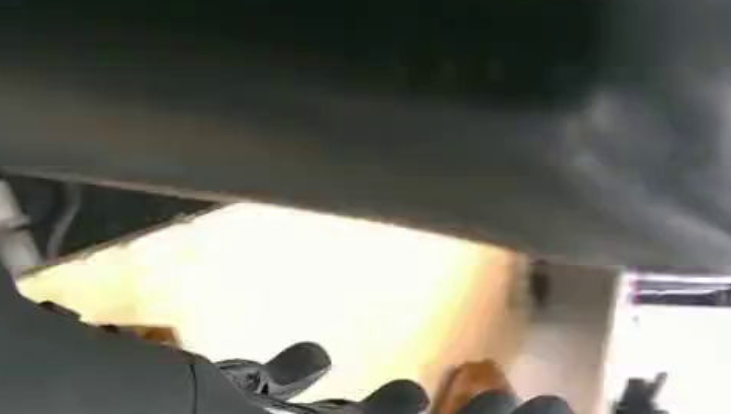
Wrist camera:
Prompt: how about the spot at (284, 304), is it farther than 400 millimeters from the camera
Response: Yes

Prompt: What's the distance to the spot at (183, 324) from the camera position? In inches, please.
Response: 17.5 inches

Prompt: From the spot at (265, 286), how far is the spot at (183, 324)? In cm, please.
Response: 10.1 centimeters

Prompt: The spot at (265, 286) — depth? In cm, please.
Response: 53.5 centimeters

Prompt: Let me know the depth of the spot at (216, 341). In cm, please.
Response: 48.0 centimeters

